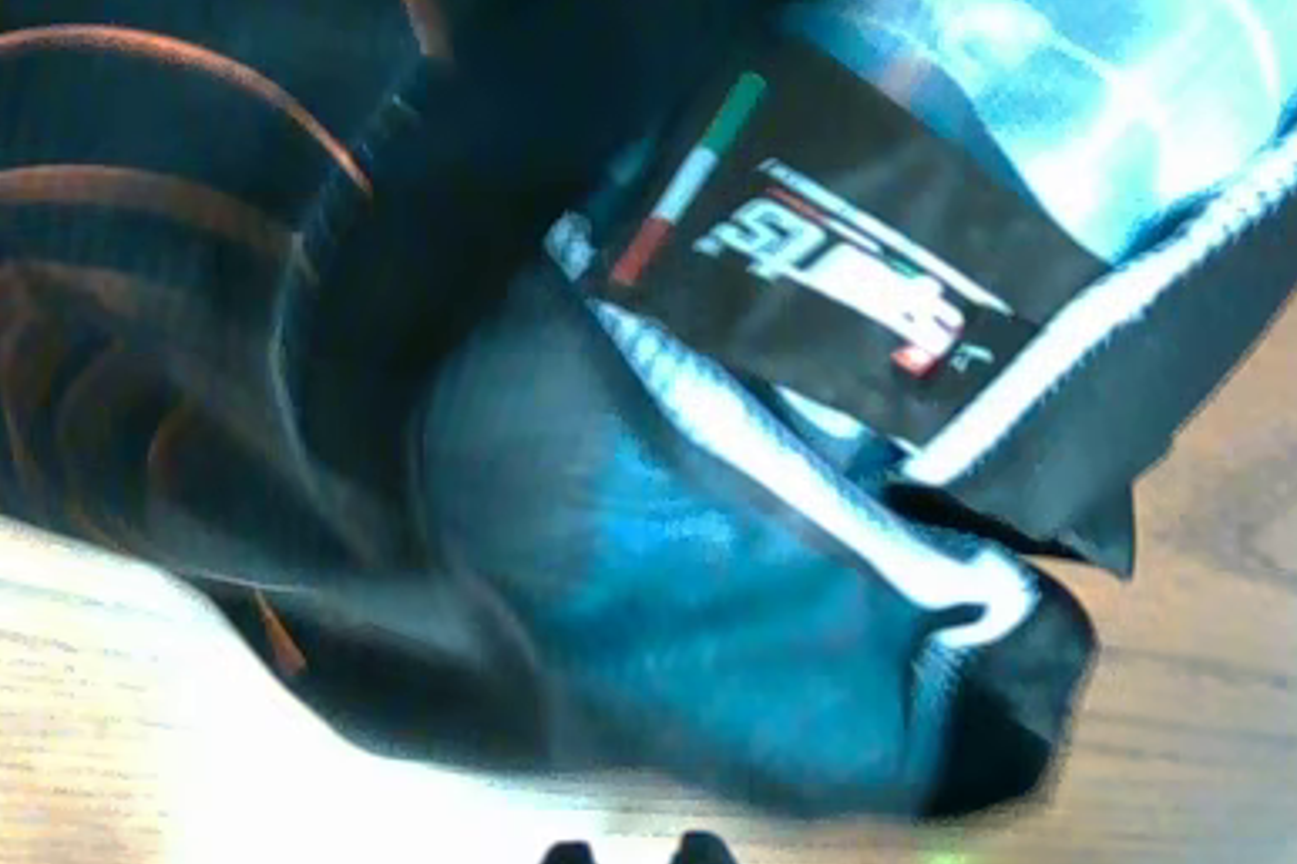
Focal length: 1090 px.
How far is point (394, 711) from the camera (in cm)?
22.2
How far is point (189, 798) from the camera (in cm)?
24.2
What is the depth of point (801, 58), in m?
0.101
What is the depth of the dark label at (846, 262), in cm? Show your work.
Actual size ≈ 3.1 cm
Edges: (767, 381), (931, 135)
Size in the image = √((931 - 767)² + (381 - 135)²) = 296 px
Distance from the camera = focal length · actual size / size in the image = 1090 · 3.1 / 296 = 11.4 cm
